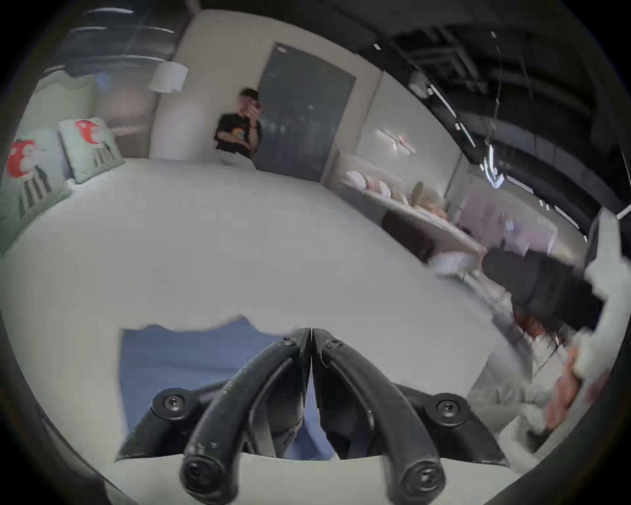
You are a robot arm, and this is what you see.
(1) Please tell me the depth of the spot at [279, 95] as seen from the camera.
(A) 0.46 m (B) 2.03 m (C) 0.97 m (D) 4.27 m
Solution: (B) 2.03 m
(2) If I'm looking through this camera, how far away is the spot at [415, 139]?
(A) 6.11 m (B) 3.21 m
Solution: (B) 3.21 m
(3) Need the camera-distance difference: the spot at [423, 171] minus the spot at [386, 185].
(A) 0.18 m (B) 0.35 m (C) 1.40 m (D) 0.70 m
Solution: (D) 0.70 m
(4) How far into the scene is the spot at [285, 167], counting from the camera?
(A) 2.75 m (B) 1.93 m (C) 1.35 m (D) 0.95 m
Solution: (A) 2.75 m
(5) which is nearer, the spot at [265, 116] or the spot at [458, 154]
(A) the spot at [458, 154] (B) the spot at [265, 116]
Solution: (B) the spot at [265, 116]
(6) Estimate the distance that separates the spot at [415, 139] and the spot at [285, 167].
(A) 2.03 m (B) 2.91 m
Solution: (B) 2.91 m
